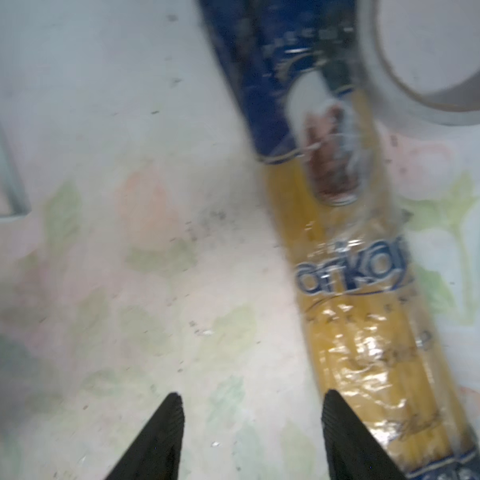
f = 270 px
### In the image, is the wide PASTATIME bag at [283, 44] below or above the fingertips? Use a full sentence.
In the image, the wide PASTATIME bag at [283, 44] is above the fingertips.

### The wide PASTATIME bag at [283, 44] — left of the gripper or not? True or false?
False.

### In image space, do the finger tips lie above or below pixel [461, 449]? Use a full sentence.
The finger tips appear above pixel [461, 449] in the picture.

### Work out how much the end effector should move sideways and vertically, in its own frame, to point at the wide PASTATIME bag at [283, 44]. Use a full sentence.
In the end effector's frame, pointing the fingers straight at the wide PASTATIME bag at [283, 44] calls for a shift of 0.016 meters to the right and 0.109 meters up.

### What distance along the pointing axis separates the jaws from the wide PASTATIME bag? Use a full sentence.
In the pointing direction, the distance still to close between the jaws and the wide PASTATIME bag is 0.079 meters.

